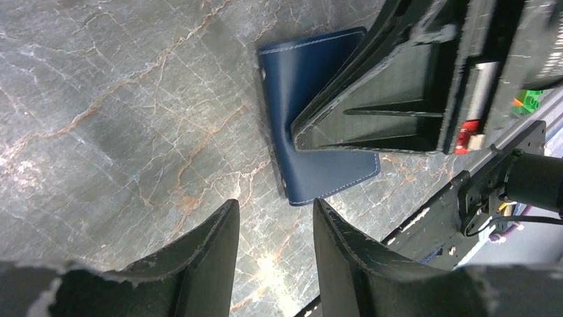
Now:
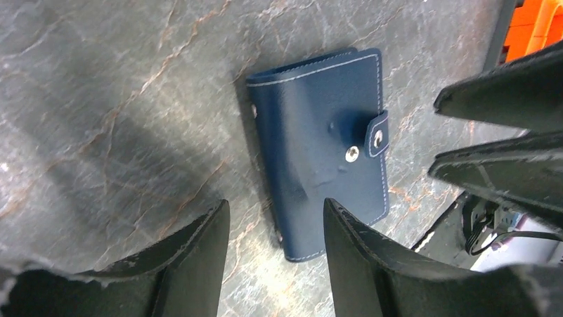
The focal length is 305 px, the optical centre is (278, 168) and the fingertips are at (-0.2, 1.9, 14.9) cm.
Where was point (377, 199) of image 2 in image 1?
[368, 157]
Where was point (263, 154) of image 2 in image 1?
[269, 110]
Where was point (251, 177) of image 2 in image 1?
[265, 121]
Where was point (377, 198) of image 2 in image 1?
[369, 156]
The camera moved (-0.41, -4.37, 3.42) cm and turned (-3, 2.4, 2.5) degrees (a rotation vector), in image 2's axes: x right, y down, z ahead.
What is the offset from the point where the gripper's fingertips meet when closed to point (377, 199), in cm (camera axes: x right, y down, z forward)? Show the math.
In image 1: (368, 157)
Lens distortion: small
Corrected for the turn = (368, 157) rotated by (3, -2.4, -2.5) degrees = (354, 138)
Disparity in y = 138 − 199 = -61 px
Pixels from centre = 138 − 168 = -30 px
Depth = (focal length × move down − pixels from centre × move ahead) ÷ disparity = (305 × (-4.37) − (-30) × 3.42) ÷ (-61) = (-1332.85 − (-102.6)) ÷ (-61) = -1230.25 ÷ (-61) = 20.2 cm
Right of the camera = (x − centre x) × depth ÷ focal length = (377 − 278) × 20.2 ÷ 305 = 6.6 cm
Down from the camera = (y − centre y) × depth ÷ focal length = (199 − 168) × 20.2 ÷ 305 = 2.1 cm
From the fingertips = (right, down, depth) − fingertips = (6.6, 2.1, 20.2) − (-0.2, 1.9, 14.9) = (6.8, 0.2, 5.3) cm
If I closed now, would that point be between the fingertips? no
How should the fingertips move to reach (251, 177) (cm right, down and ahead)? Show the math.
In image 1: (265, 121)
Lens distortion: small
Corrected for the turn = (265, 121) rotated by (3, -2.4, -2.5) degrees = (250, 105)
Disparity in y = 105 − 177 = -72 px
Pixels from centre = 105 − 168 = -63 px
Depth = (focal length × move down − pixels from centre × move ahead) ÷ disparity = (305 × (-4.37) − (-63) × 3.42) ÷ (-72) = (-1332.85 − (-215.46)) ÷ (-72) = -1117.39 ÷ (-72) = 15.5 cm
Right of the camera = (x − centre x) × depth ÷ focal length = (251 − 278) × 15.5 ÷ 305 = -1.4 cm
Down from the camera = (y − centre y) × depth ÷ focal length = (177 − 168) × 15.5 ÷ 305 = 0.5 cm
From the fingertips = (right, down, depth) − fingertips = (-1.4, 0.5, 15.5) − (-0.2, 1.9, 14.9) = (-1.2, -1.4, 0.6) cm
If I closed now, would that point be between the fingertips? no
